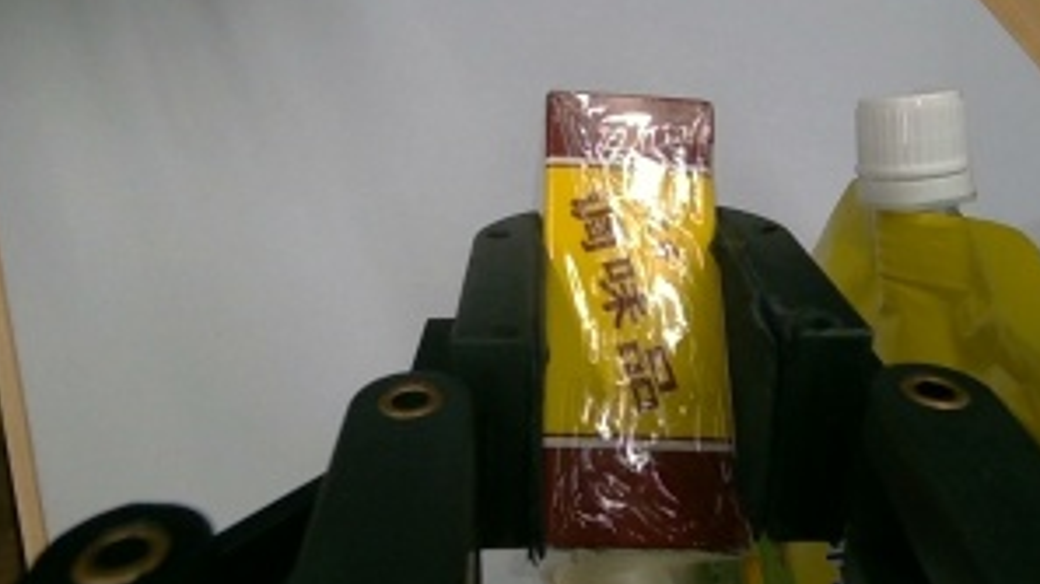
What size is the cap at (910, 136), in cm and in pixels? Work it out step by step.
Actual size ~ 2.1 cm
Endpoints: (905, 94), (919, 209)
Size in pixels = sqrt((919 - 905)**2 + (209 - 94)**2) = 116 px
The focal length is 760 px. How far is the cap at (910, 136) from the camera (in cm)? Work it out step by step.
Depth = focal length * actual size / size in pixels = 760 * 2.1 / 116 = 13.8 cm
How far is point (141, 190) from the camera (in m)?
0.336
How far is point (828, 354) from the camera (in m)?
0.075
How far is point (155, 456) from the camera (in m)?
0.289
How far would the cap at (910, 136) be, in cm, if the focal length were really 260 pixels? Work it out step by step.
Depth = focal length * actual size / size in pixels = 260 * 2.1 / 116 = 4.7 cm
